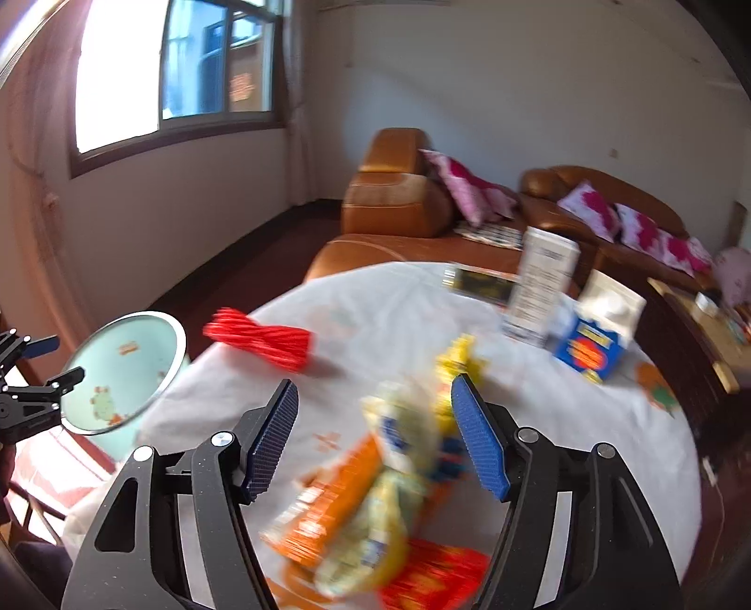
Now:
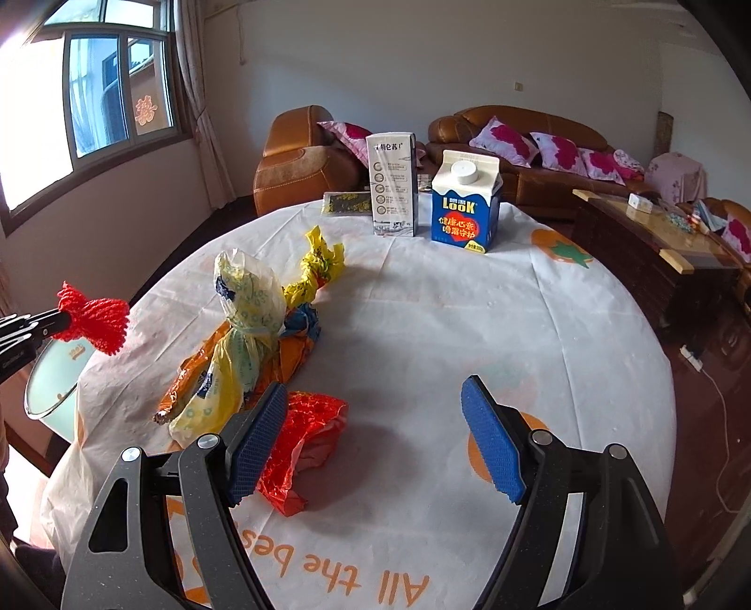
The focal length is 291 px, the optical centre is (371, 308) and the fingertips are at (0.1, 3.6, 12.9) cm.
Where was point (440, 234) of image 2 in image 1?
[563, 353]
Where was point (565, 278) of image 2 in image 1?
[655, 427]
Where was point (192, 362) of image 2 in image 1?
[323, 487]
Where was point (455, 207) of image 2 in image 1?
[590, 335]
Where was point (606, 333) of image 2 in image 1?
[670, 492]
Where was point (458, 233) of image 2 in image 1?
[582, 359]
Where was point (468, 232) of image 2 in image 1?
[592, 362]
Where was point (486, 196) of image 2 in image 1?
[623, 336]
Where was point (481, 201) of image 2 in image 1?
[617, 338]
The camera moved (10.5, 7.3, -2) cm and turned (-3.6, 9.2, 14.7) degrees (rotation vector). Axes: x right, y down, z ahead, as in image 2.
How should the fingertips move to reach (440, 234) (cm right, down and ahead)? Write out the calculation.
Match in image 1: (563, 353)
Lens distortion: too large to triangulate
Depth by eye ~ 34.4 cm
Right of the camera ~ 8.5 cm
Down from the camera ~ -9.1 cm
From the fingertips = (right, down, depth) - fingertips = (8.5, -9.1, 34.4) - (0.1, 3.6, 12.9) = (8.4, -12.7, 21.5) cm
If I closed now, would that point be between the fingertips? no
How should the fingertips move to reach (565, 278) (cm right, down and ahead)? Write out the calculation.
Match in image 1: (655, 427)
Lens distortion: too large to triangulate
Depth by eye ~ 26.1 cm
Right of the camera ~ 21.0 cm
Down from the camera ~ -3.1 cm
From the fingertips = (right, down, depth) - fingertips = (21.0, -3.1, 26.1) - (0.1, 3.6, 12.9) = (20.9, -6.7, 13.2) cm
If I closed now, would that point be between the fingertips? no
